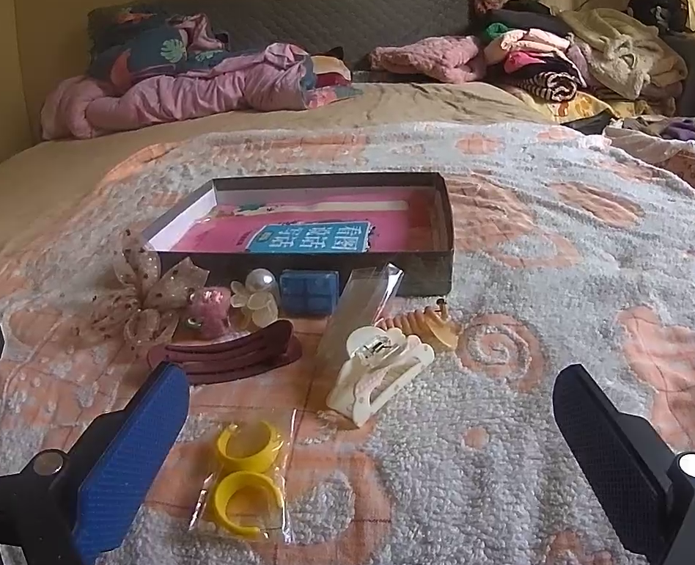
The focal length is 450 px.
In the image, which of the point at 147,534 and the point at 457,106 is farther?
the point at 457,106

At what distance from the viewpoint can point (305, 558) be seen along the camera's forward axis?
0.610 feet

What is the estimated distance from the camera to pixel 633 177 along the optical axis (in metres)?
0.569

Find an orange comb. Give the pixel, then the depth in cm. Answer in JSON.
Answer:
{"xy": [430, 327], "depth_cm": 30.9}

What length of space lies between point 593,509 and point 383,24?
218.8 cm

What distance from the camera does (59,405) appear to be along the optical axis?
0.271 m

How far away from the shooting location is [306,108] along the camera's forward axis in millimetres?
1334

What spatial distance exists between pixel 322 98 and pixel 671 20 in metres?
1.670

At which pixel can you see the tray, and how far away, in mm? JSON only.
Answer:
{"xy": [419, 268], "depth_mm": 348}

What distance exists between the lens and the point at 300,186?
0.560 meters

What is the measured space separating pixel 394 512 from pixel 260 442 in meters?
0.085

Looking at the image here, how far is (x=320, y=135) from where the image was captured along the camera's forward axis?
0.861 m

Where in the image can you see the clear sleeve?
[361,305]

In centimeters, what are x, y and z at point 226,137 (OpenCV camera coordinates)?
(-26.2, -30.4, 90.3)

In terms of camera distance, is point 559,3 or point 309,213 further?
point 559,3

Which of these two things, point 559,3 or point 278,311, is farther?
point 559,3

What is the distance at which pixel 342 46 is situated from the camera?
1.961 m

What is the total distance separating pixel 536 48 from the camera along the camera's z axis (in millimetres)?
1483

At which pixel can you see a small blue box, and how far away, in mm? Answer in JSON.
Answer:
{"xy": [309, 290], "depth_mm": 335}

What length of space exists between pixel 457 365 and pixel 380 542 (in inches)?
5.24

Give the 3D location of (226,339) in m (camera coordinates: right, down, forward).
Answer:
(-0.091, 0.043, 0.327)
